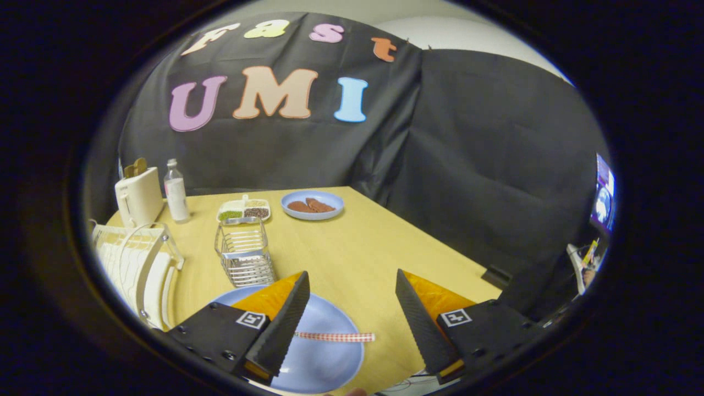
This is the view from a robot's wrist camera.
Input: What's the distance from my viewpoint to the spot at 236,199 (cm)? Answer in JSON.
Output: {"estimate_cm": 57.4}
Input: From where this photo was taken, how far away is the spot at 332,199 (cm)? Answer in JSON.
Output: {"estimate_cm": 63.7}
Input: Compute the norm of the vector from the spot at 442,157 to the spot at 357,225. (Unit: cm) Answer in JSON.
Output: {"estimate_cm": 67.8}
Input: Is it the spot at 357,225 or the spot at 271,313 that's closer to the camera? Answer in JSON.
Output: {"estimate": "spot at 271,313"}
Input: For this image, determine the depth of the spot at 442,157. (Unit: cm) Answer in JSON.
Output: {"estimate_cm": 84.7}
